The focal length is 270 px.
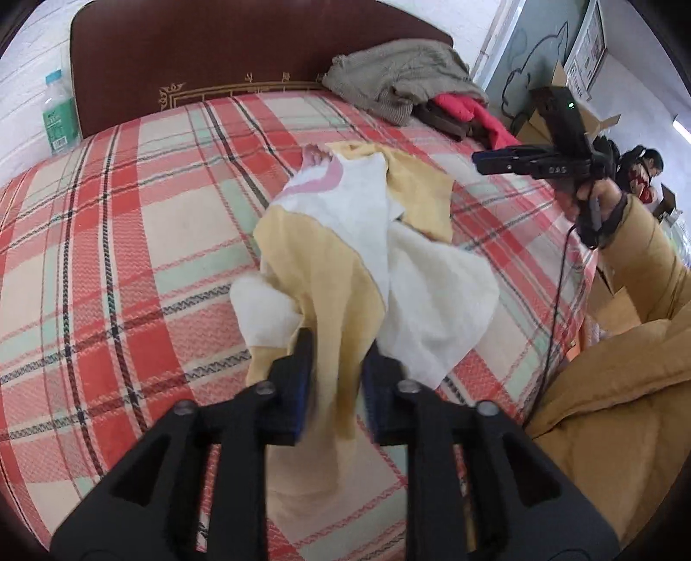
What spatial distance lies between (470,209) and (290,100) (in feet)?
1.155

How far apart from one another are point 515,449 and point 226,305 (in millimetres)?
176

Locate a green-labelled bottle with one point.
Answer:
[58,114]

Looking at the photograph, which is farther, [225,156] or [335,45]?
[335,45]

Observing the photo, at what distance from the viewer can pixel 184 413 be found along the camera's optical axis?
0.207ft

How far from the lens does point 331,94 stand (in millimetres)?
455

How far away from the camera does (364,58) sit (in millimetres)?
391

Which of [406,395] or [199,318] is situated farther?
[199,318]

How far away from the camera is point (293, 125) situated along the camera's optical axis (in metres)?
0.346

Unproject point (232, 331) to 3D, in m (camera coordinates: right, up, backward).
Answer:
(-0.067, -0.038, -0.161)

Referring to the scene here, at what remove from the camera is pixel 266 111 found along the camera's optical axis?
35.7 cm

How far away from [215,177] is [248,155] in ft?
0.184

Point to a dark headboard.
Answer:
(216, 47)

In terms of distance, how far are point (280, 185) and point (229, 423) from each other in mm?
237

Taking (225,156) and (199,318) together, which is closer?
(199,318)

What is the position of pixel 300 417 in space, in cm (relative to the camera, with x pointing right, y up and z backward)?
(-1.1, -4.4, -7.2)

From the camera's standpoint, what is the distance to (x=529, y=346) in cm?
21.0

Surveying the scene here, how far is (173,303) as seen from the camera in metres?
0.160

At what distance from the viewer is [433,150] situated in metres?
0.411
